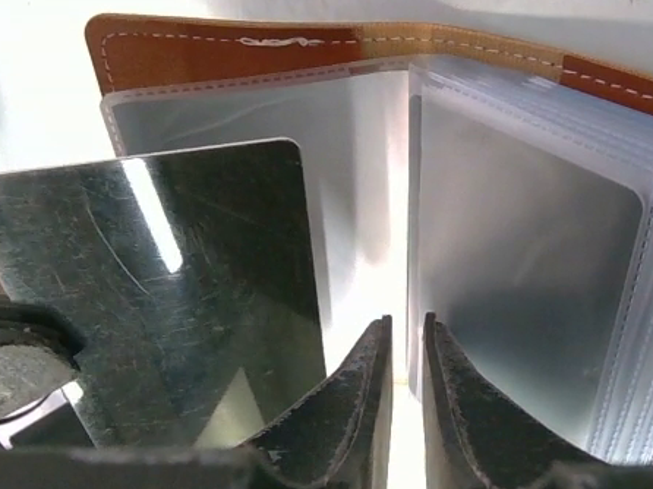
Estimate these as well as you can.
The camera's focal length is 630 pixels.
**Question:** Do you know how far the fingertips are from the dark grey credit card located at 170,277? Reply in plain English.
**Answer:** Around 5.5 cm to the dark grey credit card located at 170,277.

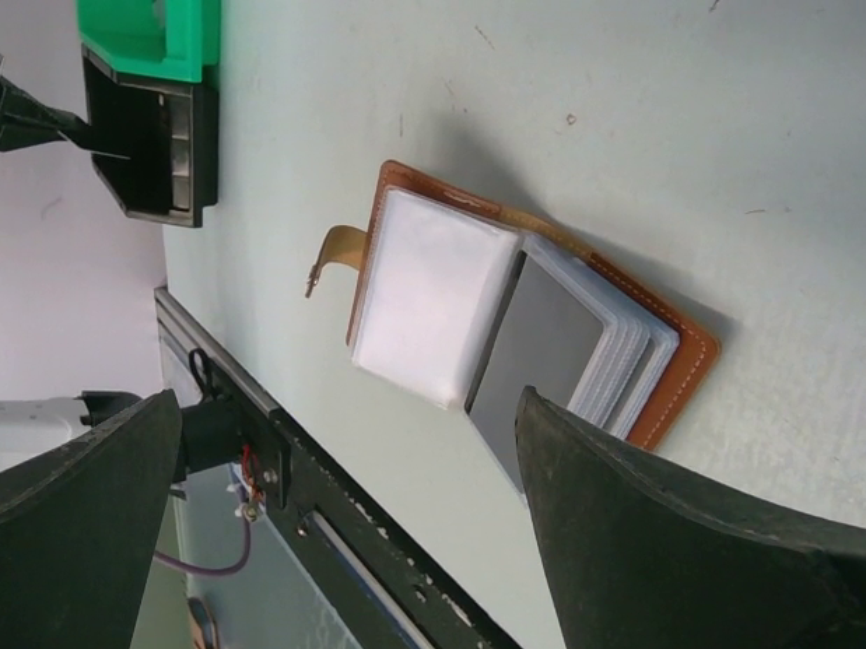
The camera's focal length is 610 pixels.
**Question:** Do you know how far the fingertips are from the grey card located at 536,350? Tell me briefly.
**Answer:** Around 10.9 cm to the grey card located at 536,350.

